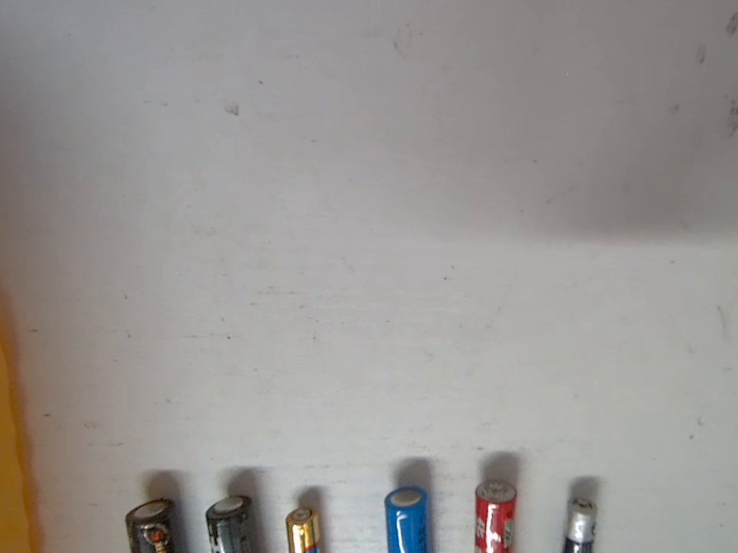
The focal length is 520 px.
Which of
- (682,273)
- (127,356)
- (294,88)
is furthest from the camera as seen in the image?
(127,356)

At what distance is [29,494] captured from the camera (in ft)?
0.658

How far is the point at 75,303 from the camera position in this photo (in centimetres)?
18.8

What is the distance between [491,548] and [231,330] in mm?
104

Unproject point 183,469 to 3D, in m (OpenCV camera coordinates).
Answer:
(-0.060, 0.061, 0.187)

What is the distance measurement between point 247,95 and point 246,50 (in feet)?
0.039

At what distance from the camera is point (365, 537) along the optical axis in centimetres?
17.6

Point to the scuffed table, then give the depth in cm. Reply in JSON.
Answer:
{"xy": [694, 243], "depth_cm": 14.4}

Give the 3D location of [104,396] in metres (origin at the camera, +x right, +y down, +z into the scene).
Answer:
(-0.084, 0.038, 0.190)

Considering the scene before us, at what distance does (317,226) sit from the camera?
6.64 inches

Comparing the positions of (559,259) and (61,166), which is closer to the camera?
(559,259)

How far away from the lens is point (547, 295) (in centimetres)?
15.5

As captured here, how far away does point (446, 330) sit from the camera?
0.535 ft

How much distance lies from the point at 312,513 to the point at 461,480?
0.165 feet

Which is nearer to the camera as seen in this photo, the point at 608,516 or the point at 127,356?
the point at 608,516

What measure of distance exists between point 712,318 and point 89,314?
0.649ft

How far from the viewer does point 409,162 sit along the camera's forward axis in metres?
0.161

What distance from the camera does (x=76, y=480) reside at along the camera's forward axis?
19.6 centimetres

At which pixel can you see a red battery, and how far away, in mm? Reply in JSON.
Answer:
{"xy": [494, 533], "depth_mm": 153}
